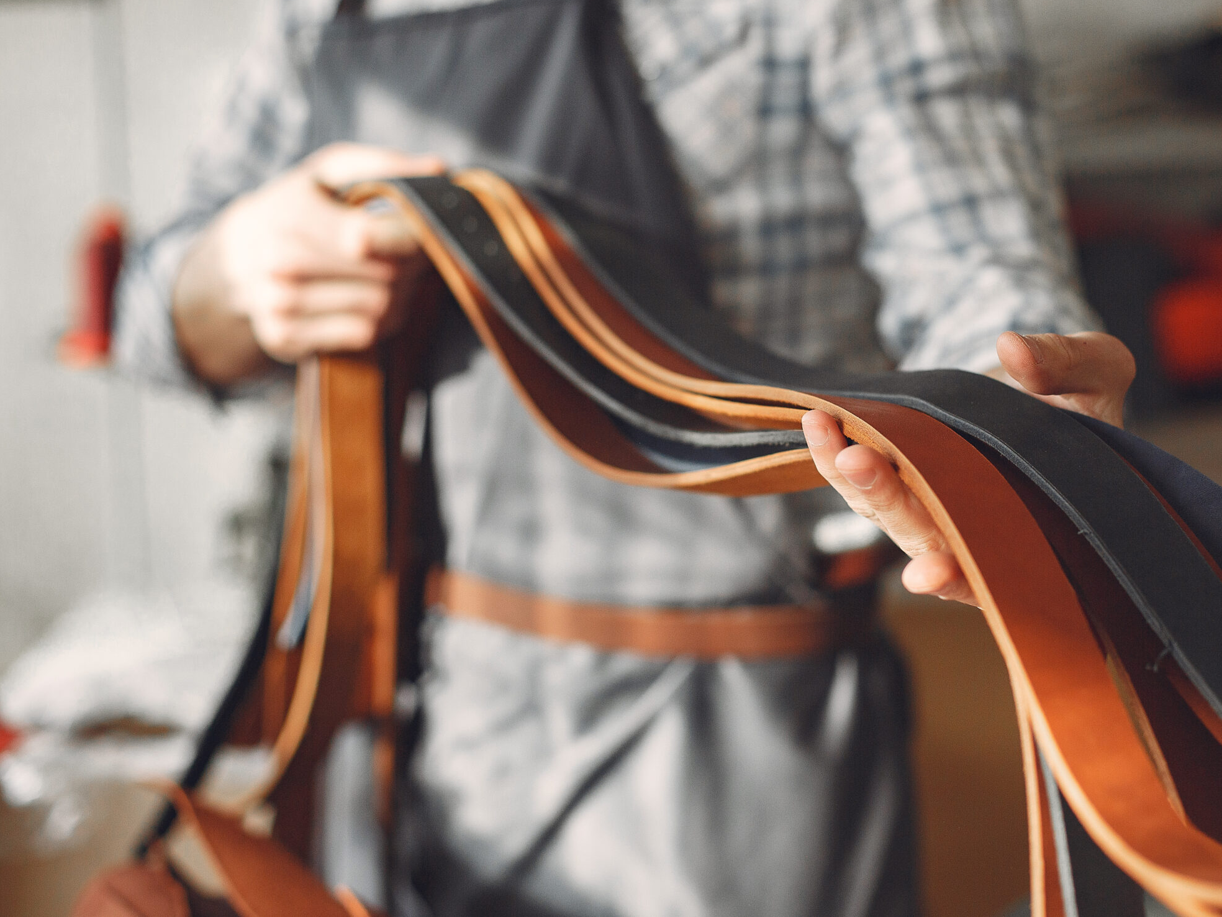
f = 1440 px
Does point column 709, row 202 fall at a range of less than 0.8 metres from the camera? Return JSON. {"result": false}
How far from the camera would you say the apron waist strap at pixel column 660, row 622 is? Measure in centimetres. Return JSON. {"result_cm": 106.4}
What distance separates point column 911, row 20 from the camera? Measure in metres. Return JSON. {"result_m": 1.022}
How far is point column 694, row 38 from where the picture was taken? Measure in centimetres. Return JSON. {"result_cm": 106.7}
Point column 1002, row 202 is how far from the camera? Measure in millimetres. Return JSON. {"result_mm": 982}
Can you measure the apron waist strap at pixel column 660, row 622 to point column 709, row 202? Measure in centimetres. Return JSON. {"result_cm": 31.3}
